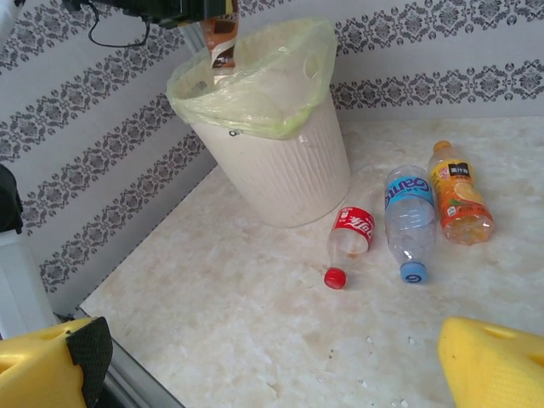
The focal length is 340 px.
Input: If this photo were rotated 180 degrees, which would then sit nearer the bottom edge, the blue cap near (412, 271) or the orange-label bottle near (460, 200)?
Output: The orange-label bottle
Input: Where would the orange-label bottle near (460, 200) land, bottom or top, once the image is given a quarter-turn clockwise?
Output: Bottom
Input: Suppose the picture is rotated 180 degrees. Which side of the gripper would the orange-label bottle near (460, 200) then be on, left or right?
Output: Left
